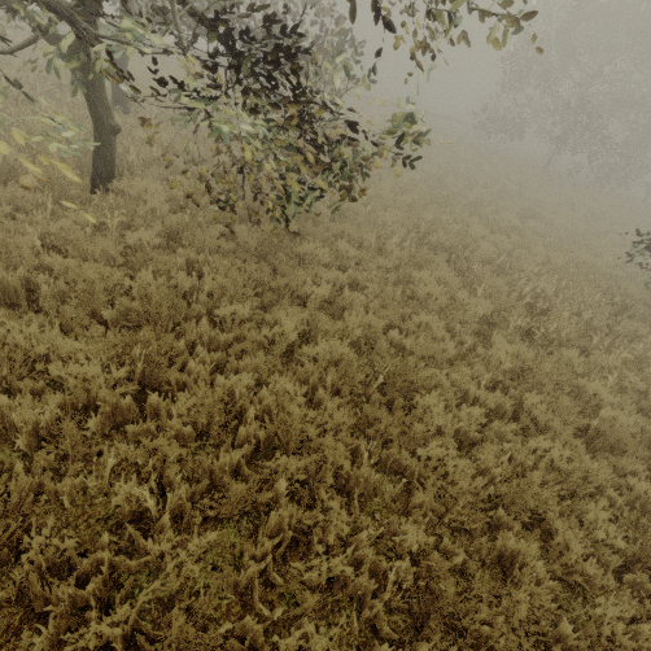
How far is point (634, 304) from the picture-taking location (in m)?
10.0

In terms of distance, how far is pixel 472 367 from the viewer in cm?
670

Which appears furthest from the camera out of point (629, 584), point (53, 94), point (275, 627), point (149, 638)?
point (53, 94)

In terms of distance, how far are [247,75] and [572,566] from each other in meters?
6.42

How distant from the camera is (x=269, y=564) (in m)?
3.43

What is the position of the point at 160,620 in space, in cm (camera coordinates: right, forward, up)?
(-111, 268, -198)

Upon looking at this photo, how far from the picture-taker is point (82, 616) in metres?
2.87

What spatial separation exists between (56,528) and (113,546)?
1.46 ft

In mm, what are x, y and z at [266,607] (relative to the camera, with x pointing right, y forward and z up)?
(-472, 3197, -2267)

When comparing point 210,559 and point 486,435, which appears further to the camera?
point 486,435

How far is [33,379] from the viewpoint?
4114 mm

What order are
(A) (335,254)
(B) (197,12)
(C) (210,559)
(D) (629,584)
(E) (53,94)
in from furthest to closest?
(E) (53,94)
(A) (335,254)
(B) (197,12)
(D) (629,584)
(C) (210,559)

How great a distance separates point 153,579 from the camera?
3.19 meters

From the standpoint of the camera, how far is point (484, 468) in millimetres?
4854

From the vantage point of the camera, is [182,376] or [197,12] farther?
[197,12]

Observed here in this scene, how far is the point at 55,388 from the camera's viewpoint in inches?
175

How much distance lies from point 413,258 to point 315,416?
5.39 m

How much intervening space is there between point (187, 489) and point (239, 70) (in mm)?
4582

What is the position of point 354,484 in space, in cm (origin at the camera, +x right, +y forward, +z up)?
(31, 426, -168)

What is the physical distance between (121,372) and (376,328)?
12.5ft

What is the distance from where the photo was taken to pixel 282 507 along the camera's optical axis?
373 cm

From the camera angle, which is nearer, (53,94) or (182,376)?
(182,376)

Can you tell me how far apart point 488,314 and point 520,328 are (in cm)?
67
